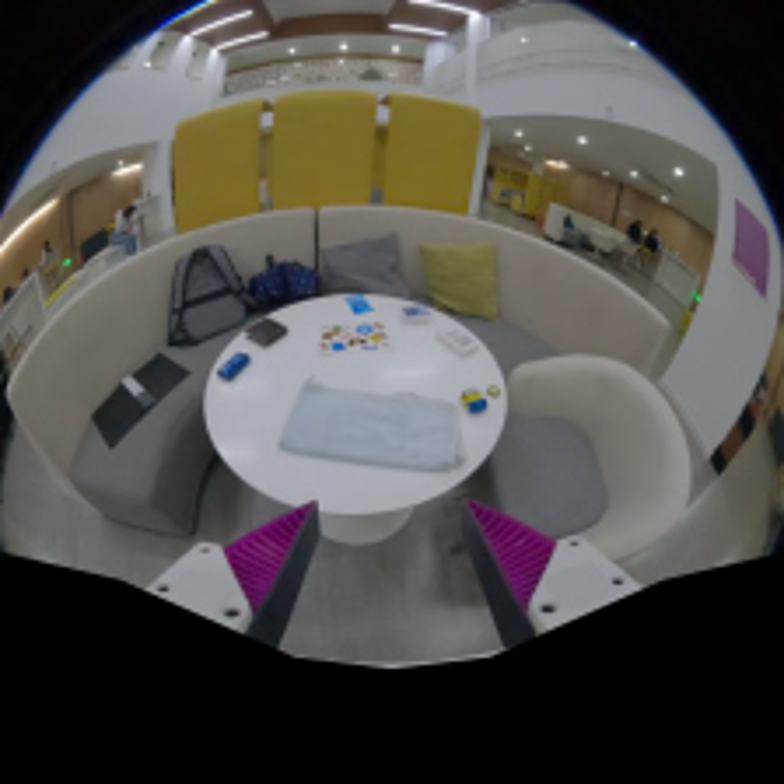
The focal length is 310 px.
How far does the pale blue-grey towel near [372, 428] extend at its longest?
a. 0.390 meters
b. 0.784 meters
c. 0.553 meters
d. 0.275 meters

a

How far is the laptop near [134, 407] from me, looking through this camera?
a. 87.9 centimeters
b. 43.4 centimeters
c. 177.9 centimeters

a

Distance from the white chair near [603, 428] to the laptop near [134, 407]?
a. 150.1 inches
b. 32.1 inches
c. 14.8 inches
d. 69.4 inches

d

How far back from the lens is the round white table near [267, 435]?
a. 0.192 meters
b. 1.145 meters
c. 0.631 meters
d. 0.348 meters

c

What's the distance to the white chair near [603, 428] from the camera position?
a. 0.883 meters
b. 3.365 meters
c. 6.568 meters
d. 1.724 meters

a

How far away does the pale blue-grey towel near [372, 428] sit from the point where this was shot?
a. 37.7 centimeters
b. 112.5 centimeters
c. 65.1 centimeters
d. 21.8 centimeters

c

